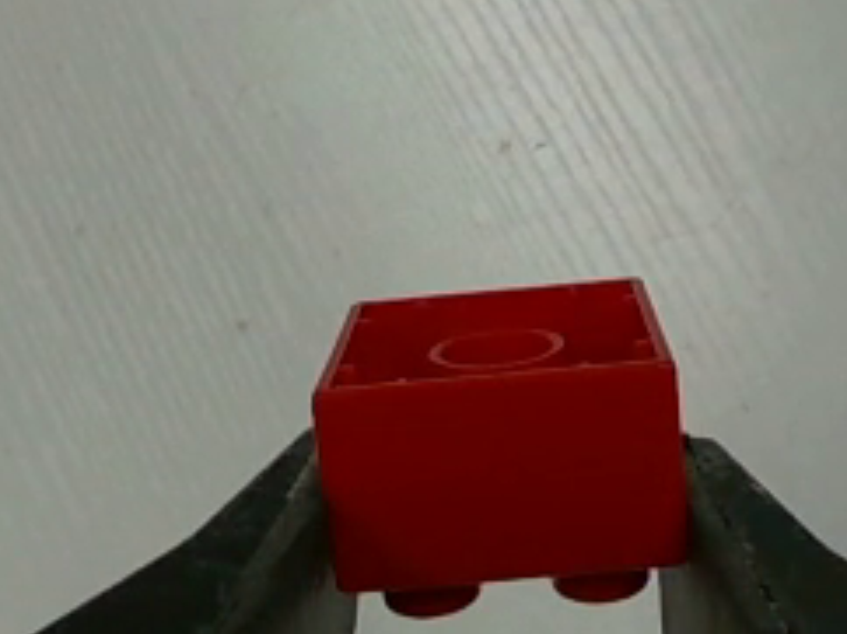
Input: Find the depth of the red brick.
Output: About 11.9 centimetres
Input: Before I do anything, I need to know how wide the red brick is.
Output: About 3.1 centimetres
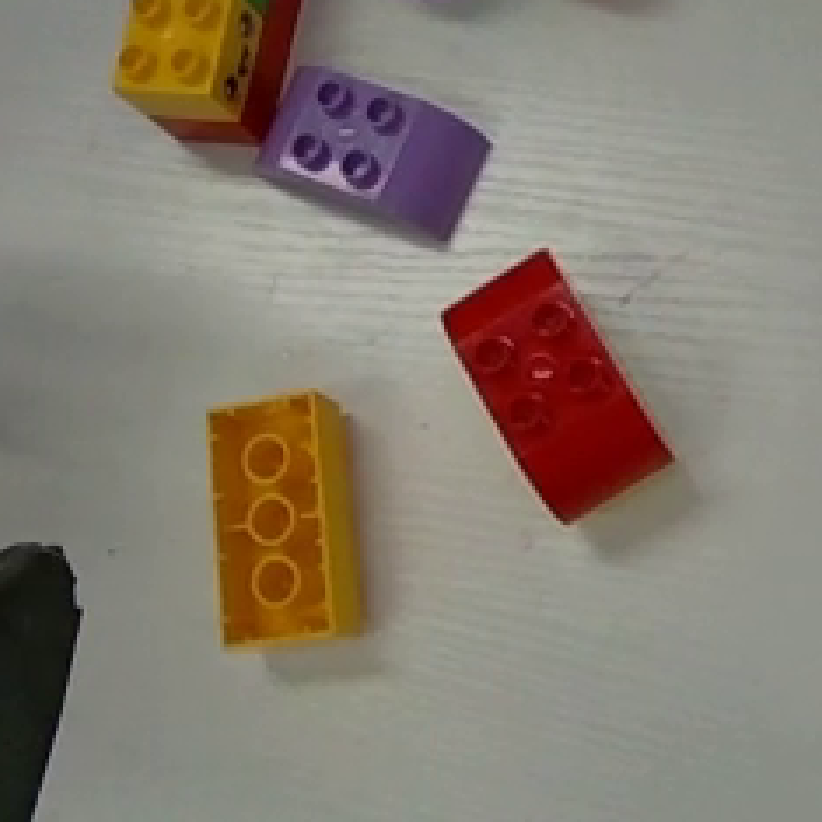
Input: Find the depth of the red brick located at <554, 383>.
Output: About 32.2 centimetres
Input: Before I do anything, I need to know how wide the purple brick located at <376, 145> is.
Output: About 3.3 centimetres
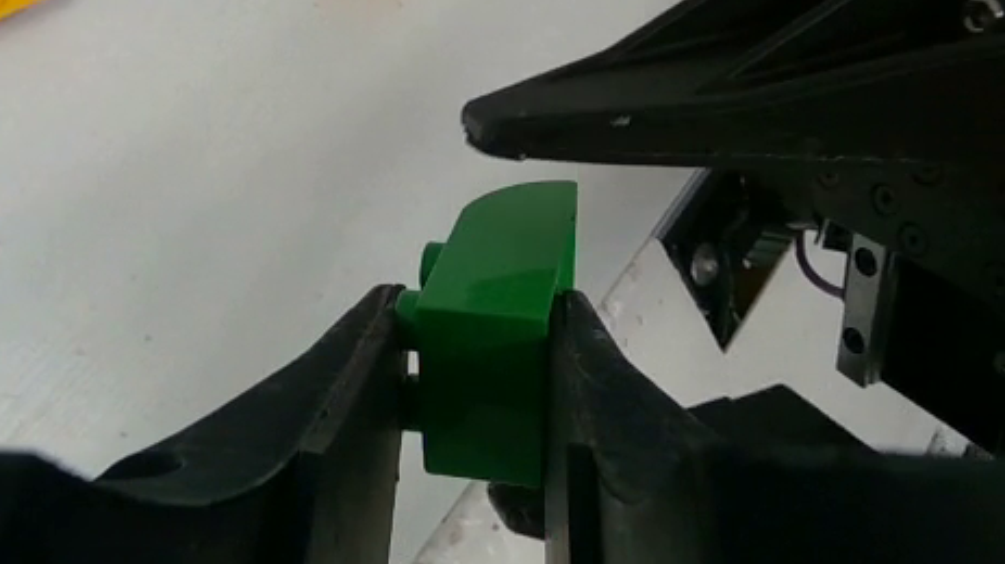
Input: Find the depth of the green lego.
Output: About 12.4 centimetres
Input: Before I do anything, I need to know how wide the green lego is.
Output: About 2.3 centimetres
